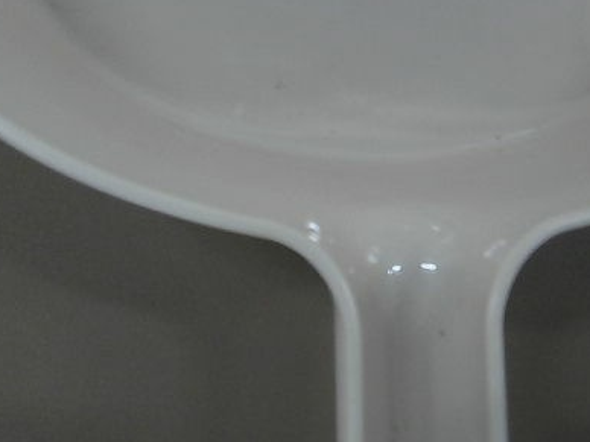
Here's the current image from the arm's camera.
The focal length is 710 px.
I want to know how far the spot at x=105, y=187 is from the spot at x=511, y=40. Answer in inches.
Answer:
Around 4.2 inches
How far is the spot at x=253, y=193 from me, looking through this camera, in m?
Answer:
Around 0.146 metres
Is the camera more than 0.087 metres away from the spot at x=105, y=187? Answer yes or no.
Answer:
Yes
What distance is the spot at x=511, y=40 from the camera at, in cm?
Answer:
Around 17.4 centimetres
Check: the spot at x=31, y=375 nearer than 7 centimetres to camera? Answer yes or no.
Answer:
No
